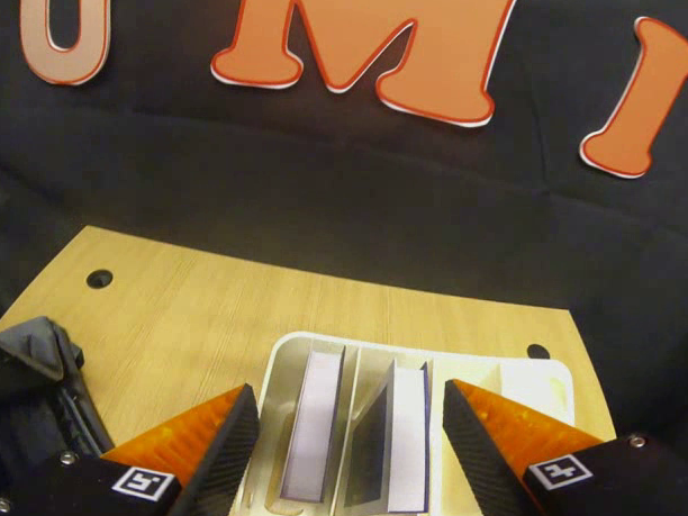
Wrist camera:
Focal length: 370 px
- pixel (215, 382) depth: 0.47m.
- range to pixel (424, 472): 0.20m.
- pixel (315, 184) vs pixel (138, 405) depth delta: 0.13m.
- lens-to-pixel (454, 73) distance: 0.38m.
